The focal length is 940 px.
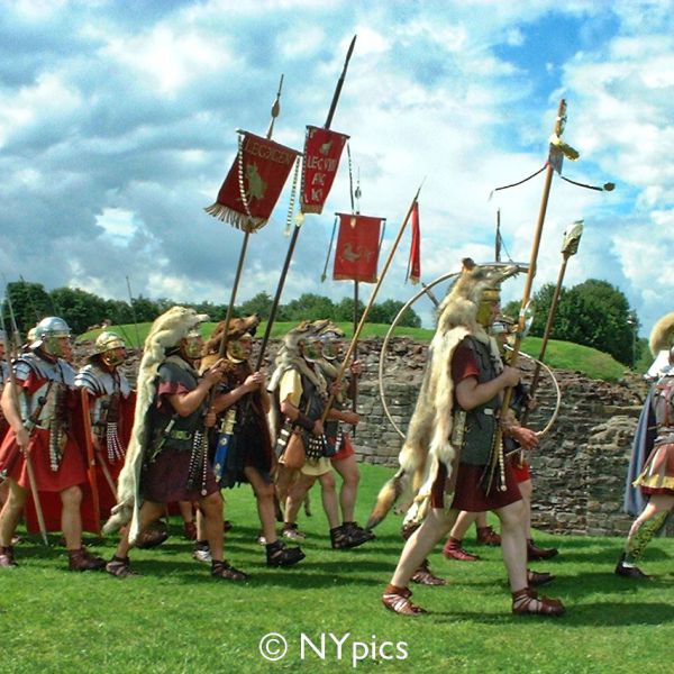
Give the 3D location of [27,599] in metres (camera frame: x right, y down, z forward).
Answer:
(-1.88, 1.59, 5.73)

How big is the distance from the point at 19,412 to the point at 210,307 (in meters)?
34.1

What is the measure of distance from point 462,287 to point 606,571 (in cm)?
283

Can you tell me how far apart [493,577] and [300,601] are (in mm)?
1671

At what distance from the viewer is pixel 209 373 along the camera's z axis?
6.30 m

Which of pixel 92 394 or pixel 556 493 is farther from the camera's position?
pixel 556 493

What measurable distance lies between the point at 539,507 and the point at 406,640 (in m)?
14.0

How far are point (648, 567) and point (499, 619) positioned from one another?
227 centimetres

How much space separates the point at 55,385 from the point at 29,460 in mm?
590

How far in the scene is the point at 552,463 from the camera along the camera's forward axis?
62.4 feet

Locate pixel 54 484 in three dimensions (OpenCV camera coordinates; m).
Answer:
(-2.03, 1.06, 6.77)

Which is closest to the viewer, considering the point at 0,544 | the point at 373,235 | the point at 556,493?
the point at 0,544

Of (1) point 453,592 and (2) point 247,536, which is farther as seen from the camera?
(2) point 247,536

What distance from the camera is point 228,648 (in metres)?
4.74

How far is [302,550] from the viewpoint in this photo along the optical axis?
316 inches

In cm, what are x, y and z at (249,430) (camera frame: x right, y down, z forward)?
(-67, 73, 732)

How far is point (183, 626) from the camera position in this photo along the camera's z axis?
5145 mm

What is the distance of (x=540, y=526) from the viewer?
57.0ft

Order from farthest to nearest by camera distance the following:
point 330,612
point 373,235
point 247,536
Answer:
point 373,235 > point 247,536 > point 330,612

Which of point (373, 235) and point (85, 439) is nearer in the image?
point (85, 439)

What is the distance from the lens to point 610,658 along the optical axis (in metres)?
4.72

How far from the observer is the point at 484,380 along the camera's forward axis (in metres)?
5.57

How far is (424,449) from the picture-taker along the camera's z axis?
5742mm
